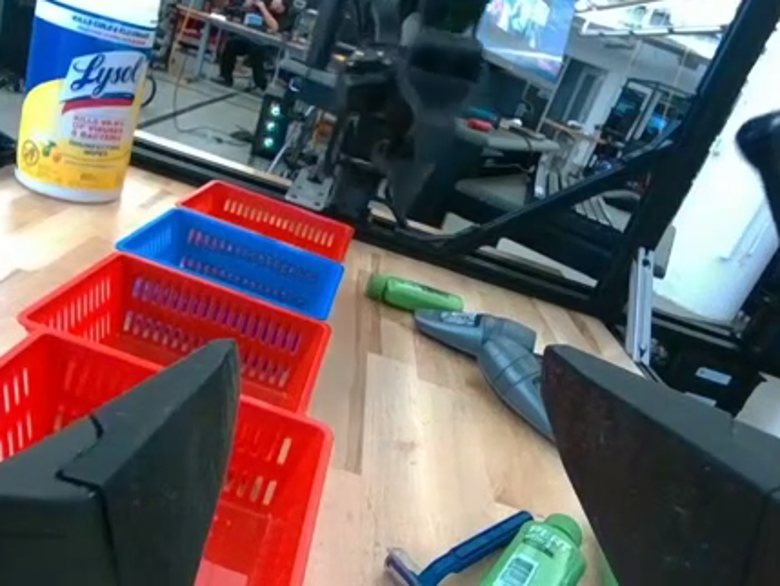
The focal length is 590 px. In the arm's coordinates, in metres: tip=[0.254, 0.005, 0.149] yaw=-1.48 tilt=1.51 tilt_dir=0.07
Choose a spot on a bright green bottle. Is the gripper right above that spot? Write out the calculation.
Bright green bottle: pixel (539, 541)
Where the gripper would land: below the picture
Error right in the picture ≈ 0.130 m
Error up in the picture ≈ 0.108 m
Picture right, in the arm's axes = (cos(yaw), sin(yaw)) = (cos(-1.48), sin(-1.48)) = (0.091, -0.996)
Picture up, in the arm's axes = (-sin(yaw), cos(yaw)) = (0.996, 0.091)
Move = error right × picture right + error up × picture up = 0.130 × (0.091, -0.996) + 0.108 × (0.996, 0.091) = (0.119, -0.120) m
Goal = tip + move = (0.254, 0.005) + (0.119, -0.120) = (0.373, -0.115) m
Length of the move = √(0.119² + (-0.120)²) = 0.169 m
Lined up (within 0.02 m)? 0.169 ≥ 0.02, so no
